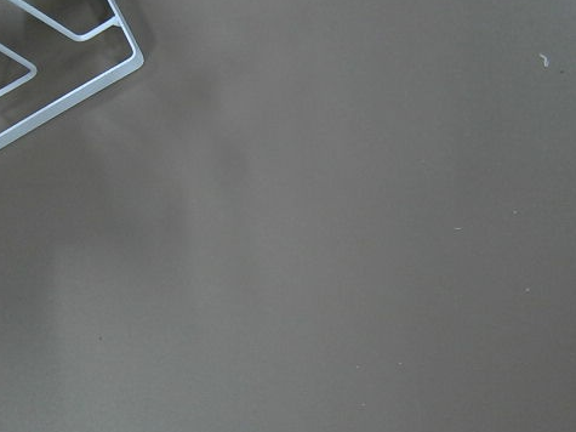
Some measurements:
Say the depth of the spot at pixel (254, 413).
The depth is 32.1 cm.
Please verify whether the lens is less than 20 cm from the spot at pixel (463, 364). Write 1 for yes and 0 for no.
0
depth of the spot at pixel (532, 108)
It's about 31.7 cm away.
In this photo, does the spot at pixel (92, 337) lie less than 20 cm from the point the shot was taken from? Write 1 for yes and 0 for no.
0
What depth would a depth sensor at the camera report for the spot at pixel (517, 396)?
That's 30.9 cm.
What depth does the camera see the spot at pixel (117, 248) at?
About 33.3 cm from the camera.
Along the viewing direction, how far away is the spot at pixel (97, 187)?
Looks like 33.6 cm.
